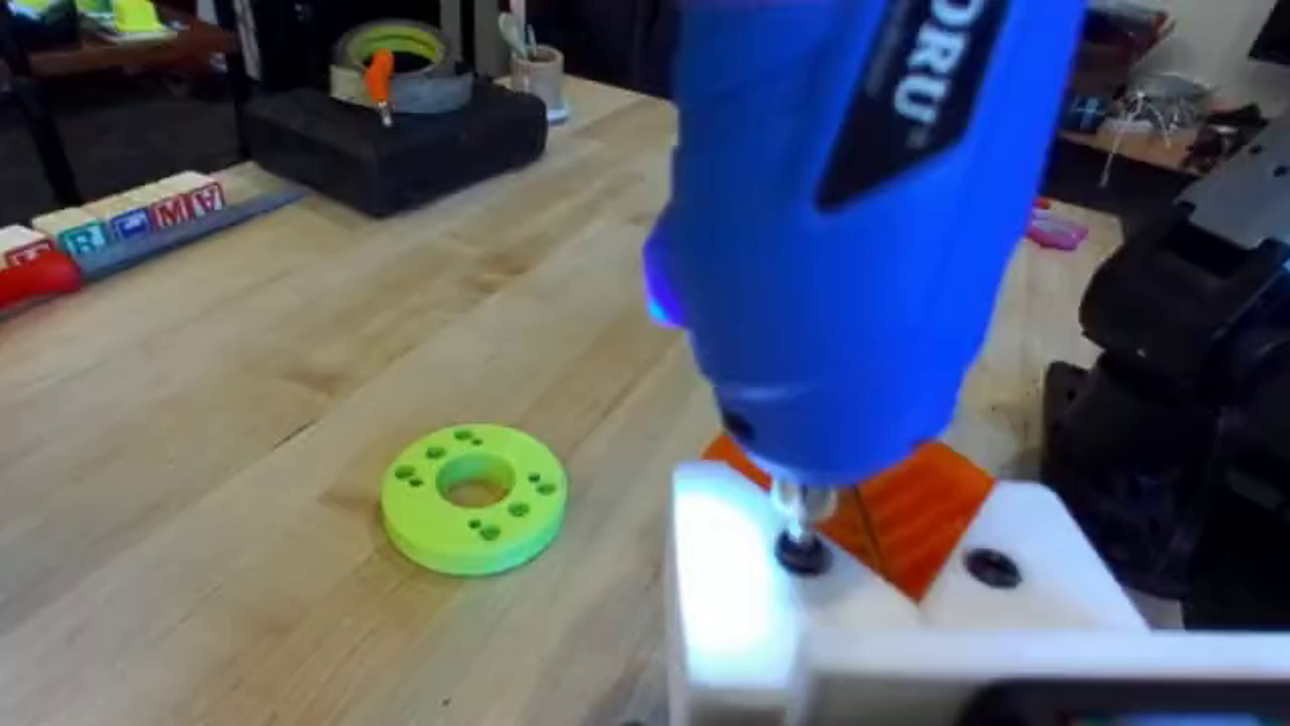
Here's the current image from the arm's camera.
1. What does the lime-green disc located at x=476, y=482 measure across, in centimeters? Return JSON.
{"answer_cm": 8.6}
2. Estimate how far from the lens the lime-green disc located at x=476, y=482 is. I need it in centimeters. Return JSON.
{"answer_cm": 37.7}
